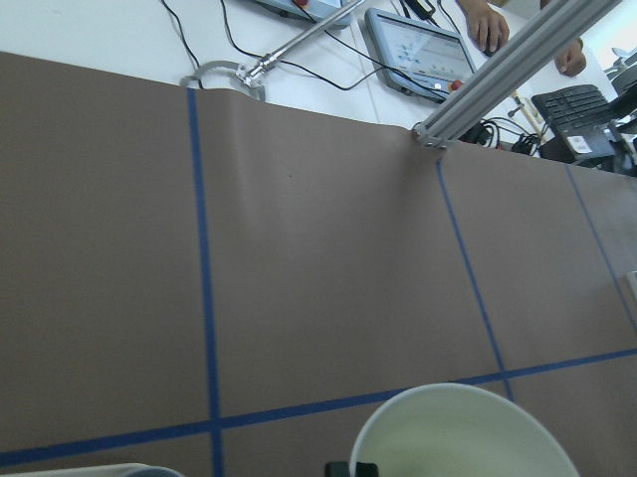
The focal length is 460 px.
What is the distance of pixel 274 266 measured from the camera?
52.0 cm

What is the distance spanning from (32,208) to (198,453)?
267 millimetres

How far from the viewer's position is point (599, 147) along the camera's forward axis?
3.934 feet

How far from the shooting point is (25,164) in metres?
0.435

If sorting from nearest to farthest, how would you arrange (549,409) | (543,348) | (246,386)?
(246,386) < (549,409) < (543,348)

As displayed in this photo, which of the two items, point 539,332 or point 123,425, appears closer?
point 123,425

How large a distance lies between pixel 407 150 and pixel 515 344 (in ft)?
1.083

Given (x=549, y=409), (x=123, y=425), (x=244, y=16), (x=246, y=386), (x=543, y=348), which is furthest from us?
(x=244, y=16)

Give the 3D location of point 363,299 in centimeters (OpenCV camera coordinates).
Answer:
(5.4, 7.1, 56.2)

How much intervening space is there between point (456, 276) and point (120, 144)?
0.466 m

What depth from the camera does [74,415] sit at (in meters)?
0.368

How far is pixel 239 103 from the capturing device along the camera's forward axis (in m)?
0.594

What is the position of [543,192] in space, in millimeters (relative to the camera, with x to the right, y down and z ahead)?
(430, -94, 885)

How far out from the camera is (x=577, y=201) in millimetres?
936

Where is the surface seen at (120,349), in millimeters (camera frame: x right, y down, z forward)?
(-174, 95, 407)

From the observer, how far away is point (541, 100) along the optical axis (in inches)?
49.94

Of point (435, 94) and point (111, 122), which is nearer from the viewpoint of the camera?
point (111, 122)

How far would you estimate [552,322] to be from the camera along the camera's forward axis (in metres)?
0.727

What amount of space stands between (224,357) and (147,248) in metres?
0.131

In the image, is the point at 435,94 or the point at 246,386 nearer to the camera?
the point at 246,386

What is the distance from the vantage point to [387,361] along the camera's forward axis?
1.775ft

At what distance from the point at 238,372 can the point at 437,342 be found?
0.270 meters

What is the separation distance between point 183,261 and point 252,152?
17.7 centimetres
